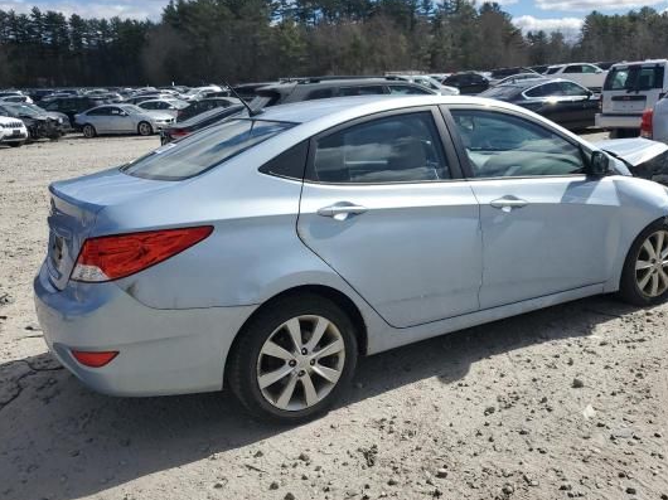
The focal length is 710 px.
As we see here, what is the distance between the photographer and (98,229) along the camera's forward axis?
3.28 metres

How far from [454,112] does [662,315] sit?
217 centimetres

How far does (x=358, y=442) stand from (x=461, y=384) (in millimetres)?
842

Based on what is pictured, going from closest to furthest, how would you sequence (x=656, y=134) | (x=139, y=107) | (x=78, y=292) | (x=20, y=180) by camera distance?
1. (x=78, y=292)
2. (x=656, y=134)
3. (x=20, y=180)
4. (x=139, y=107)

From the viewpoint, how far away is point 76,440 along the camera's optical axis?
3664mm

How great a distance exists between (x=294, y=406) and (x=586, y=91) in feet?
55.5

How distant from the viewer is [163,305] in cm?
324

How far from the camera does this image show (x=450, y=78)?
36.3 m

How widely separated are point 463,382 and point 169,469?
171 centimetres

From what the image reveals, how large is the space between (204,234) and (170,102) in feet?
101

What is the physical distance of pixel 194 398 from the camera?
13.3 ft

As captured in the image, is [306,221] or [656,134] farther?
[656,134]

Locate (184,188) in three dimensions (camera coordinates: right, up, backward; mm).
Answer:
(-722, 299, -3455)

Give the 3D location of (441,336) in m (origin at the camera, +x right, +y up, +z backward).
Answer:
(0.73, -0.59, -4.77)

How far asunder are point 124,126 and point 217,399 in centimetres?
2681

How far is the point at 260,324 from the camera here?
3.43 meters

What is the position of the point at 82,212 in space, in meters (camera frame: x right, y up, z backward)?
(-1.20, 0.18, -3.44)

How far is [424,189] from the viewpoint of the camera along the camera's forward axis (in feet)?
13.0

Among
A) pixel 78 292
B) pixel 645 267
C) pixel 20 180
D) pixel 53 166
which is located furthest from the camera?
pixel 53 166

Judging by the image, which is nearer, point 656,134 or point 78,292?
point 78,292

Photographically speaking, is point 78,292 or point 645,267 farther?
point 645,267

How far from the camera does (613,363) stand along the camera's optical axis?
421 centimetres

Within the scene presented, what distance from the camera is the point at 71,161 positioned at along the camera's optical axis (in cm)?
1830
